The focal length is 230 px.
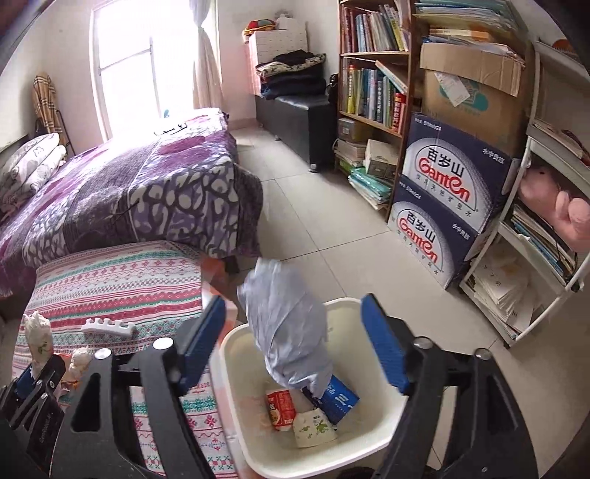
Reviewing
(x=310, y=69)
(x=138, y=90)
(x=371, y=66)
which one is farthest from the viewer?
(x=138, y=90)

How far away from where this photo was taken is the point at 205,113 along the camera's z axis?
1.230m

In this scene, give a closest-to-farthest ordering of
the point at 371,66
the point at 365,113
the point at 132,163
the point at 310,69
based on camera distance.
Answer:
the point at 132,163
the point at 371,66
the point at 365,113
the point at 310,69

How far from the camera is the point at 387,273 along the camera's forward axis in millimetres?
699

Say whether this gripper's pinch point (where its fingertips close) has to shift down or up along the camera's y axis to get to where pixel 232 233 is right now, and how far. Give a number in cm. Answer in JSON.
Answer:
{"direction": "up", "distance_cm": 5.5}

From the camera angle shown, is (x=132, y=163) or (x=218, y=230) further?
(x=132, y=163)

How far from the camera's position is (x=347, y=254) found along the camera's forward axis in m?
0.774

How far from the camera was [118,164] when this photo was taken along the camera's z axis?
2.016 feet

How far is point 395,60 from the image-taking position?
0.579 m

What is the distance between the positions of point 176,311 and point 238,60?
96.12 inches

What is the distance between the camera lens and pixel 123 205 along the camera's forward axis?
0.439m

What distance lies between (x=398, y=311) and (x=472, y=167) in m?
0.457

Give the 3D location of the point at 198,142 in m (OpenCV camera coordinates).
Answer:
(-0.325, -0.329, 0.664)

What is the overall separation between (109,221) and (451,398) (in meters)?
0.984

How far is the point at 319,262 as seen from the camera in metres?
0.747

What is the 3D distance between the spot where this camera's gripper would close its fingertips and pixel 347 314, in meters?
0.236

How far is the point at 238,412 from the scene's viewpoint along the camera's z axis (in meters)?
0.207

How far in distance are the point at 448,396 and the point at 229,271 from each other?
2.424 ft

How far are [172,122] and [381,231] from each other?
1.270 meters

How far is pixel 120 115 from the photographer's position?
1.675 meters

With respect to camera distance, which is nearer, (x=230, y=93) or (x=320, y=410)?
(x=320, y=410)

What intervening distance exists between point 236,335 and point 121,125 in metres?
2.781

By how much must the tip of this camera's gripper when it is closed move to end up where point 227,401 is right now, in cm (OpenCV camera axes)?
(-8.2, 15.6, 8.5)

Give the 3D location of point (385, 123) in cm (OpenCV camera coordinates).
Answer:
(35.5, -46.1, 76.2)

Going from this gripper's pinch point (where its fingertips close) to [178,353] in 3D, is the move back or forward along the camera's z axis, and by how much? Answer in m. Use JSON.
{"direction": "back", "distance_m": 0.059}

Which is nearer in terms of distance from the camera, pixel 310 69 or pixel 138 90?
pixel 310 69

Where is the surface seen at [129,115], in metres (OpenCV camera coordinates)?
(-1.832, -1.396, 1.731)
